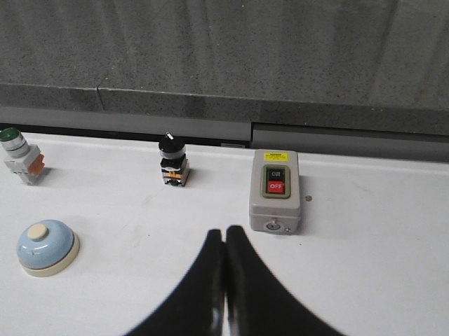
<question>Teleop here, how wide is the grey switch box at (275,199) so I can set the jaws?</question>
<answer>Roughly 5.6 cm.</answer>
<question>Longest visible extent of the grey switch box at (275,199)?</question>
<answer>Around 10.7 cm, longest side.</answer>
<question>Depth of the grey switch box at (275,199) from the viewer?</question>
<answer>39.6 cm.</answer>
